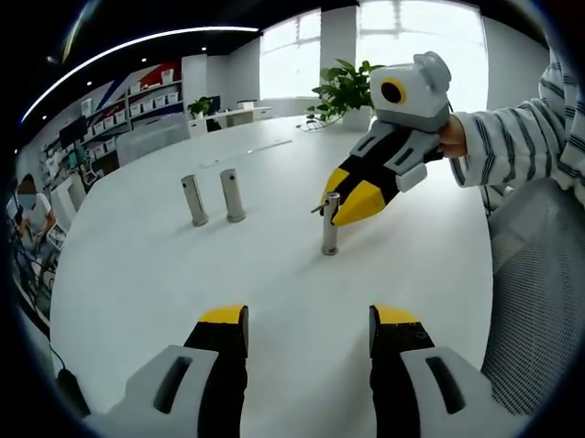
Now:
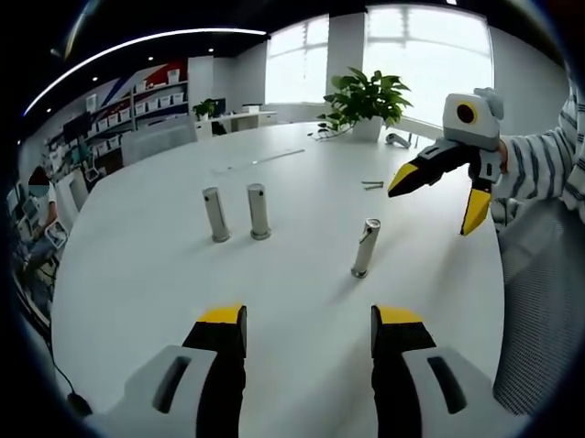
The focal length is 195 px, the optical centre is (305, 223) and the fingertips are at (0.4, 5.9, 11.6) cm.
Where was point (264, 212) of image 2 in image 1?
[237, 196]
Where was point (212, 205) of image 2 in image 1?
[190, 192]
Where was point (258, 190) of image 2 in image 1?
[229, 174]
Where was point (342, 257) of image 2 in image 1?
[313, 236]
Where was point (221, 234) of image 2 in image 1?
[200, 218]
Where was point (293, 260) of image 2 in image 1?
[264, 240]
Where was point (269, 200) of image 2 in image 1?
[241, 184]
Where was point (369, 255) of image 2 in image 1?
[335, 230]
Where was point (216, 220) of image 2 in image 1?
[195, 205]
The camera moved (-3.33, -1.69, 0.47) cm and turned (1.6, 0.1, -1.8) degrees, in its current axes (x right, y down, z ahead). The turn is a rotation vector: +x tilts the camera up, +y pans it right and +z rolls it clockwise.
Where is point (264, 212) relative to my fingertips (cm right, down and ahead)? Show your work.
Match in image 1: (237, 196)
Lens distortion: too large to triangulate
Depth ≈ 21.6 cm
Right of the camera ≈ -4.7 cm
Down from the camera ≈ -1.2 cm
From the fingertips = (right, down, depth) − fingertips = (-4.7, -1.2, 21.6) − (0.4, 5.9, 11.6) = (-5.1, -7.1, 10.0) cm
Between the fingers? no
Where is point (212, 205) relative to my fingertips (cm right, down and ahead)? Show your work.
Match in image 1: (190, 192)
Lens distortion: too large to triangulate
Depth ≈ 19.7 cm
Right of the camera ≈ -10.3 cm
Down from the camera ≈ -1.9 cm
From the fingertips = (right, down, depth) − fingertips = (-10.3, -1.9, 19.7) − (0.4, 5.9, 11.6) = (-10.7, -7.8, 8.1) cm
Between the fingers? no
